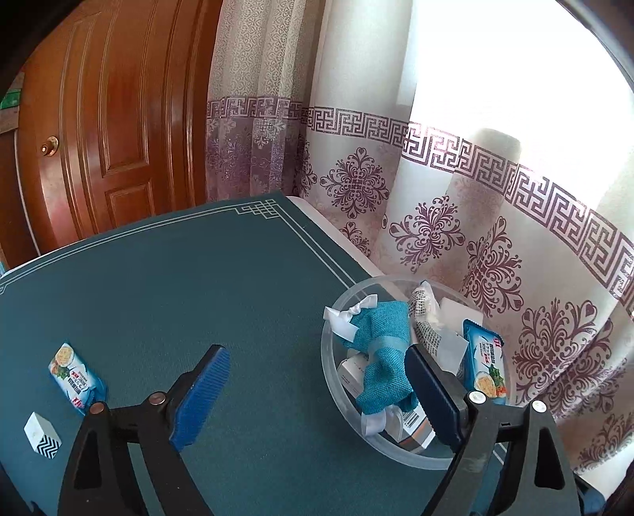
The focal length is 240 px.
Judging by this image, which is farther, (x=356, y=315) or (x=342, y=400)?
(x=356, y=315)

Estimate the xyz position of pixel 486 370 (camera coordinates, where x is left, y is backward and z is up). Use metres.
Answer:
(-0.154, -0.174, -0.084)

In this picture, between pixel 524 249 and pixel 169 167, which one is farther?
pixel 169 167

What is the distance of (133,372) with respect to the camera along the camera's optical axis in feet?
0.567

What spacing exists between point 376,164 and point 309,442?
44.2cm

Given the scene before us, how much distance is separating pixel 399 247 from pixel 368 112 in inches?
10.03

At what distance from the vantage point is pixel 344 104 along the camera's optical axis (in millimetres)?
340

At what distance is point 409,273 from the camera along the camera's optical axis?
1.127ft

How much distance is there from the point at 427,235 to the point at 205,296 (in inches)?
11.60

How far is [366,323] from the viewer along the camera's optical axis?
0.195m

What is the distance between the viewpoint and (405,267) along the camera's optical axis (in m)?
0.335

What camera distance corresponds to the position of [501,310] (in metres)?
0.239

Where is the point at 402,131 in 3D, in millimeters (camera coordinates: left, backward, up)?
(-141, -340, 248)

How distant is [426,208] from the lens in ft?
0.915

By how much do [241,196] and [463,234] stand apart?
0.445m

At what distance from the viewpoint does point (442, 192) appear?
265 mm

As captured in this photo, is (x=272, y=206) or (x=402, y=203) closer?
(x=402, y=203)

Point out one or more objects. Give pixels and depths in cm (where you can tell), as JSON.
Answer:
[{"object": "white cube", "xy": [42, 436]}, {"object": "teal pouch", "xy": [382, 357], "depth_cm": 16.0}]
